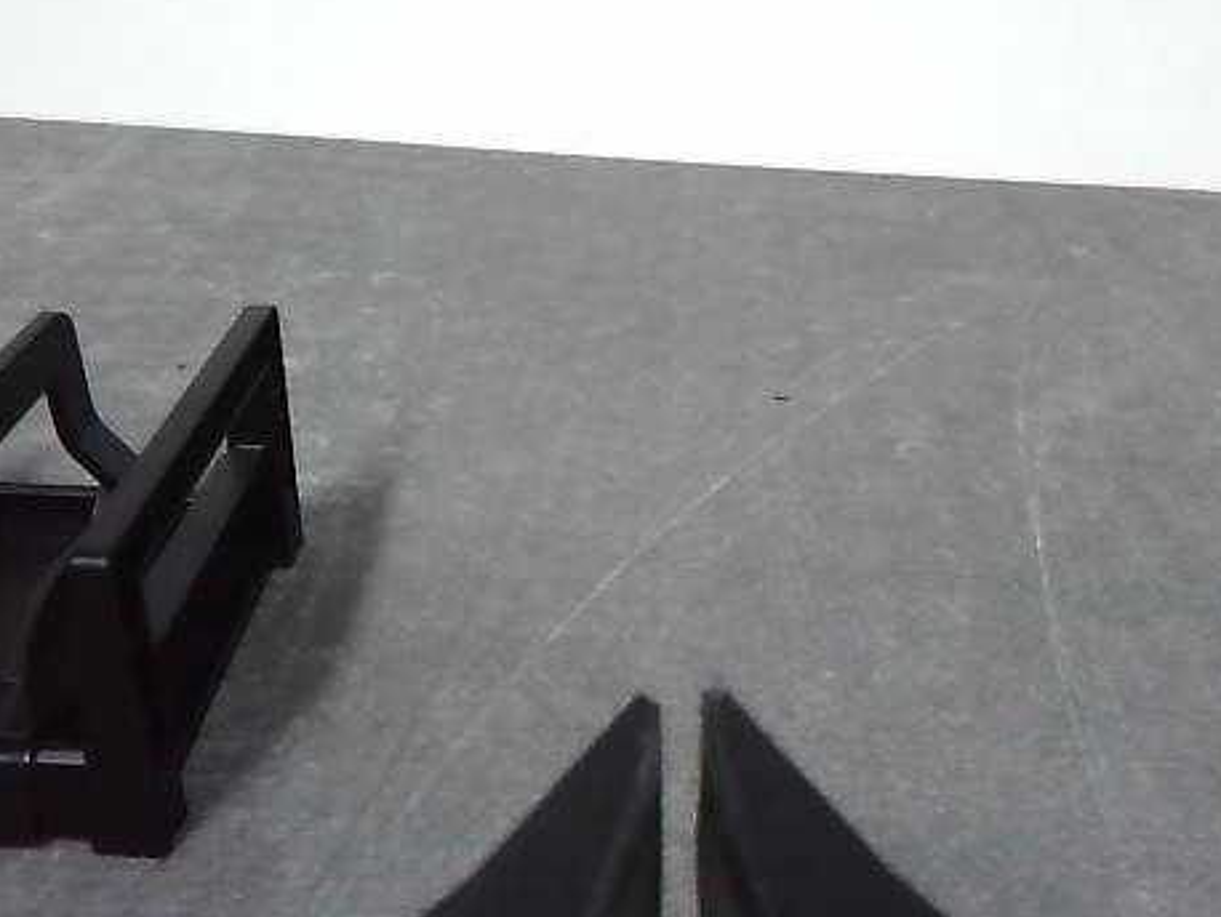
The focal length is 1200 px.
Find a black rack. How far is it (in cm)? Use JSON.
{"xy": [25, 729], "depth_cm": 25.7}
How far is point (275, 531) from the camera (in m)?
0.344
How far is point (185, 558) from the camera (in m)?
0.283
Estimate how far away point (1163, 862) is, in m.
0.279
